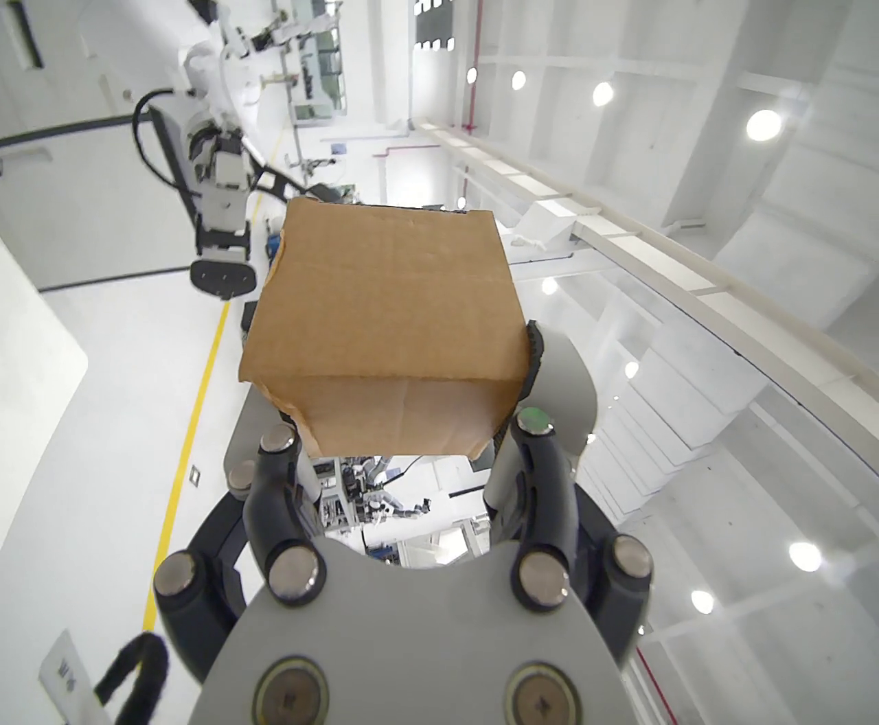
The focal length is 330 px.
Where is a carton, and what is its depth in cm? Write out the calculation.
Position in the image: (383, 324)
Edge pixels: (252, 323), (526, 342)
Size in pixels = √((526 - 252)² + (342 - 323)²) = 275 px
True size ≈ 7.8 cm
Depth = focal length × true size / size in pixels = 330 × 7.8 / 275 = 9.4 cm
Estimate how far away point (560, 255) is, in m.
4.282
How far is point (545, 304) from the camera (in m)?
5.188
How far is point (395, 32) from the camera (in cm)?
549.6
